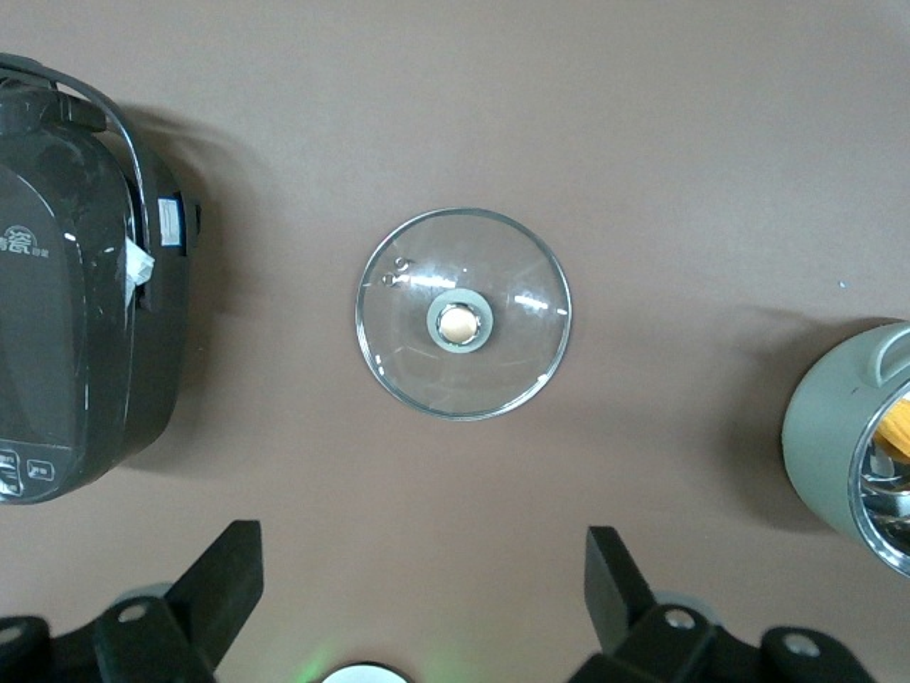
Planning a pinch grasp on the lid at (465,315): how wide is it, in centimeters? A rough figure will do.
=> Roughly 24cm.
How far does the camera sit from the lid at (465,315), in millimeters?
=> Roughly 580mm.
